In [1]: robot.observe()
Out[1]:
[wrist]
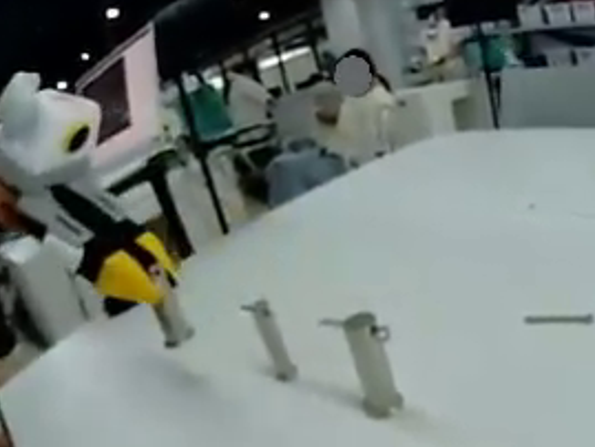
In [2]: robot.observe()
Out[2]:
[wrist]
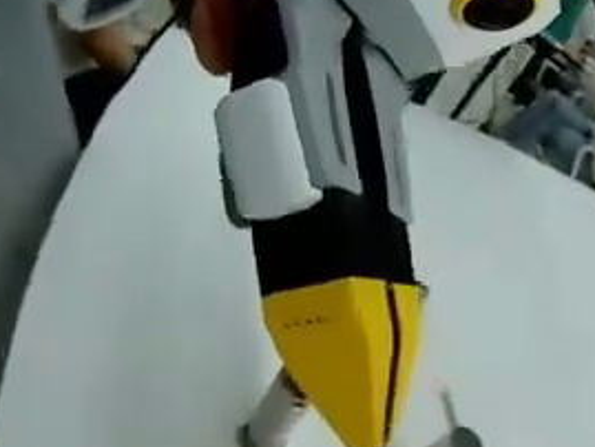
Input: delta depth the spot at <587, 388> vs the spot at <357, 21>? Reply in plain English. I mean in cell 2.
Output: About 8.1 in further away.
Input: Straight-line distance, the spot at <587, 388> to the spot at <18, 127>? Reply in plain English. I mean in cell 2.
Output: Roughly 19.6 in.
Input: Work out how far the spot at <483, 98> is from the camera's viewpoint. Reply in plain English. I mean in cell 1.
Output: Estimated at 144.0 in.
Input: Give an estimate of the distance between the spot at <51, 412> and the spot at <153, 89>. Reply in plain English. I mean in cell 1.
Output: Approximately 23.5 in.
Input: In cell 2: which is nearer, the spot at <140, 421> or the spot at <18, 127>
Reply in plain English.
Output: That would be the spot at <140, 421>.
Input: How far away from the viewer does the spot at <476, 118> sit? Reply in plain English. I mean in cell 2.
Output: Its depth is about 85.9 in.
